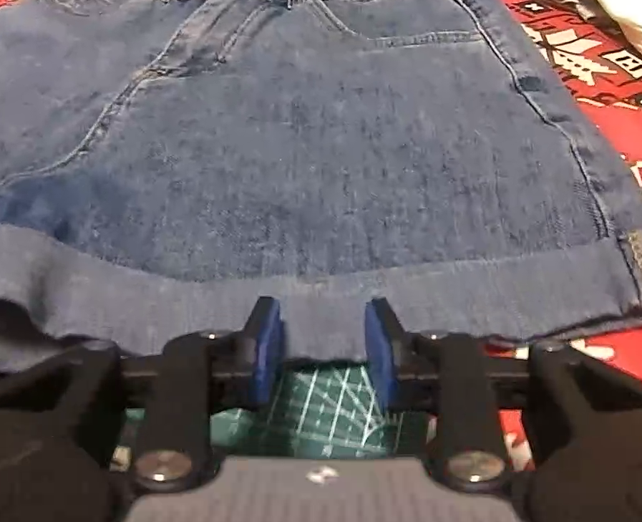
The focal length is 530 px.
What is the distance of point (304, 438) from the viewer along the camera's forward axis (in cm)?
16.0

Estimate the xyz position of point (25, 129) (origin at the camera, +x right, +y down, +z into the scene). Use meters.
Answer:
(-0.166, -0.068, 0.258)

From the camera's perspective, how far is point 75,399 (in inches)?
2.79

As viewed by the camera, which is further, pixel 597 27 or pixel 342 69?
pixel 597 27

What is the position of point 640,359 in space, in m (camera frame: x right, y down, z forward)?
(0.116, 0.040, 0.168)

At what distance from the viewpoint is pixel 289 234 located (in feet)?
0.672

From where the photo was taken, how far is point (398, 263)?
0.643 ft

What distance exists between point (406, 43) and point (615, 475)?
0.960ft

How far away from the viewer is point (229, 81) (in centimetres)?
27.4

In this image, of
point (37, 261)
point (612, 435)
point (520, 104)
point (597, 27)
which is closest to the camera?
point (612, 435)

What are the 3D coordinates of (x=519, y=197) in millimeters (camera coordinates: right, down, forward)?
(85, -25, 216)

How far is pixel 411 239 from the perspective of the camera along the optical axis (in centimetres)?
20.3

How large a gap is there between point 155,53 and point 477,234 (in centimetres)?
22.1

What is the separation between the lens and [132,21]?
0.335 m

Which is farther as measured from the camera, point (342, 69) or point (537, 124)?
point (342, 69)

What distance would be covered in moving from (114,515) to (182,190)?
186 mm

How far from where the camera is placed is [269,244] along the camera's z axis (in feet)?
0.663

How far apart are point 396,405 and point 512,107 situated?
209mm

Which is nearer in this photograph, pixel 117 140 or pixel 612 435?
pixel 612 435

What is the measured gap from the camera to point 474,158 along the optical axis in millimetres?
231

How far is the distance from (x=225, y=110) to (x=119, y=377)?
198 mm

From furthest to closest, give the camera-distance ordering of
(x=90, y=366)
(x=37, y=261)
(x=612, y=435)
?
(x=37, y=261), (x=90, y=366), (x=612, y=435)

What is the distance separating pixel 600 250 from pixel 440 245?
6.6 centimetres
